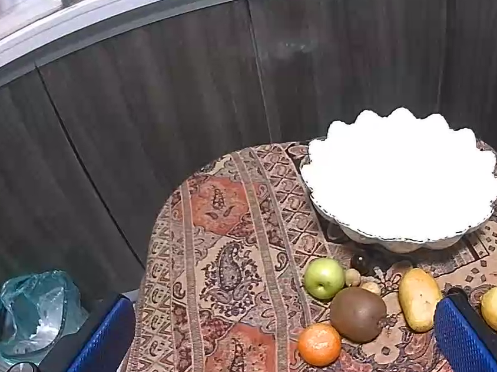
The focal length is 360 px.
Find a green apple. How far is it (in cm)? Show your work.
Pixel: (324, 278)
Edge pixels: (308, 293), (339, 262)
Size in the image = √((339 − 308)² + (293 − 262)²) = 44 px
Physical size ≈ 5.1 cm
Depth = focal length × physical size / size in the image = 360 × 5.1 / 44 = 41.7 cm
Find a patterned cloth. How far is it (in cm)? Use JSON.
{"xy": [230, 323], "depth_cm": 40.7}
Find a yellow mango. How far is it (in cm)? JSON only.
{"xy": [418, 298], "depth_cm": 36.8}
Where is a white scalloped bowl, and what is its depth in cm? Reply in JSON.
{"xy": [401, 179], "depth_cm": 54.9}
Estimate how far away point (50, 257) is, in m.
0.764
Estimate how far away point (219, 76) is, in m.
0.647
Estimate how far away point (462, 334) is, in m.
0.090
